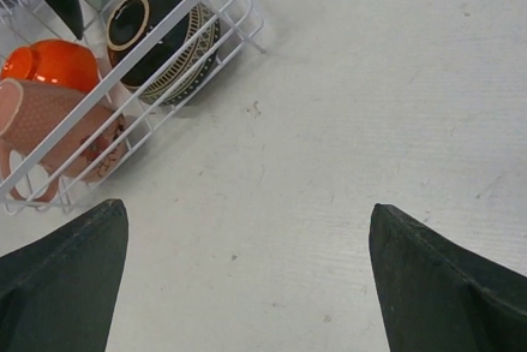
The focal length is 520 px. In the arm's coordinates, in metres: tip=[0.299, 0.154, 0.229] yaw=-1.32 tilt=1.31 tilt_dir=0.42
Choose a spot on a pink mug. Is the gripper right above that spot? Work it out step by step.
Pink mug: at (30, 107)
Where the gripper would land: (446, 290)
Gap right in the picture ≈ -0.280 m
Gap up in the picture ≈ 0.151 m
Picture right, in the arm's axes = (cos(yaw), sin(yaw)) = (cos(-1.32), sin(-1.32)) = (0.248, -0.969)
Picture up, in the arm's axes = (-sin(yaw), cos(yaw)) = (0.969, 0.248)
Move = gap right * picture right + gap up * picture up = -0.280 * (0.248, -0.969) + 0.151 * (0.969, 0.248) = (0.077, 0.309) m
Target = tip + move = (0.299, 0.154) + (0.077, 0.309) = (0.376, 0.463) m
Length of the move = sqrt(0.077^2 + 0.309^2) = 0.318 m
Lined up (within 0.02 m)? 0.318 >= 0.02, so no
